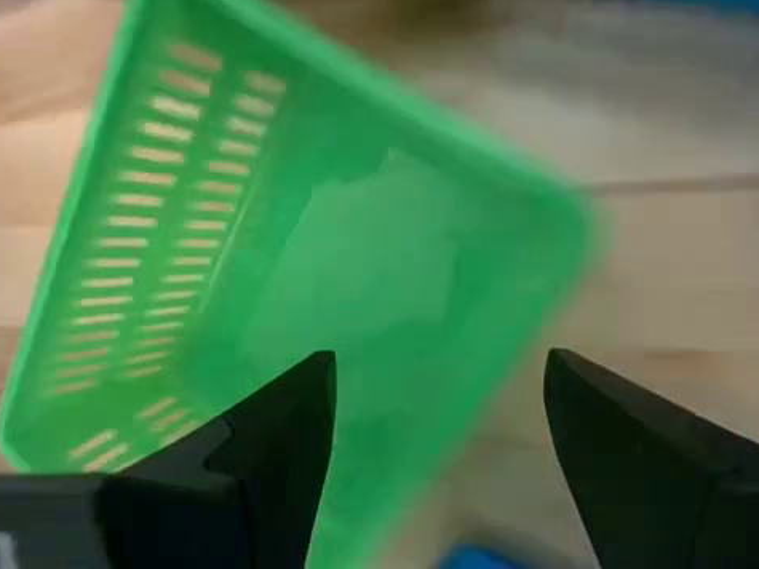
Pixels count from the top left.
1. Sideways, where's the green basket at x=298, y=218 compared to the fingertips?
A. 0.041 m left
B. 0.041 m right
A
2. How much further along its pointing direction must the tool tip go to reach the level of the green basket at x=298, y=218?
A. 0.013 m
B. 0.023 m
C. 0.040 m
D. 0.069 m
D
